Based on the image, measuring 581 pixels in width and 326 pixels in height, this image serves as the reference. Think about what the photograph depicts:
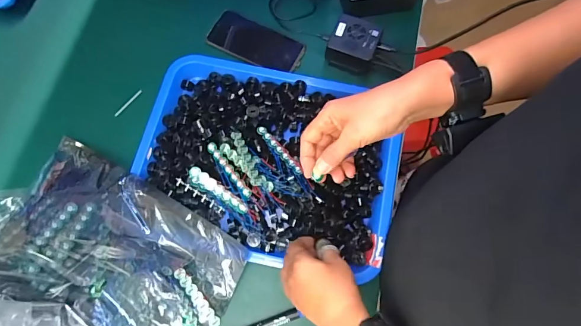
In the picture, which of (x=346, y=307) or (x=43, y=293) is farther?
(x=43, y=293)

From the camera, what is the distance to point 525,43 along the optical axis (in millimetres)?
329

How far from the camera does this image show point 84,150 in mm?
527

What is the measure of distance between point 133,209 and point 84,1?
66.6 centimetres

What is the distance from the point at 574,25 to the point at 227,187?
41.1cm

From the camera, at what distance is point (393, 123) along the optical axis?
355 mm

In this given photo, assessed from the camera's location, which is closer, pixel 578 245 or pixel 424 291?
pixel 578 245

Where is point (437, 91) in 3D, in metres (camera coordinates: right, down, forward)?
(0.143, -0.070, 0.346)

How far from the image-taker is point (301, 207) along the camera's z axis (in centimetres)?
50.7

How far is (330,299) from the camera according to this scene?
36.6 cm

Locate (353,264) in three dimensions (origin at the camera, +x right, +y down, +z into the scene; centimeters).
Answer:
(9.0, 14.5, 50.8)

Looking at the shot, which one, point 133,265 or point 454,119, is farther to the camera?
point 133,265

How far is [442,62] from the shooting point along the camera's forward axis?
0.353m

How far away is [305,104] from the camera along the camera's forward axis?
0.566m

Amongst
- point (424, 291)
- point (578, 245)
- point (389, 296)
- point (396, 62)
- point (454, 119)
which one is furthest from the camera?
point (396, 62)

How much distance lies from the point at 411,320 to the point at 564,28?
1.011 feet

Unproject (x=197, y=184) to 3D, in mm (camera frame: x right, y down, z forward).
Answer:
(-129, 29, 493)

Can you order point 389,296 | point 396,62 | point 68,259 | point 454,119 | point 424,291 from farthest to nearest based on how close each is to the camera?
point 396,62
point 68,259
point 389,296
point 454,119
point 424,291

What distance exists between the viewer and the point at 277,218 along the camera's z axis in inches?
20.67

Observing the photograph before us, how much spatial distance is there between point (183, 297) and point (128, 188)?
6.71 inches

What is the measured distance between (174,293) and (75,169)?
0.235 meters

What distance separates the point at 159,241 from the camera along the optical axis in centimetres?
48.2

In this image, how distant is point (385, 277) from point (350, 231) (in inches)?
3.33
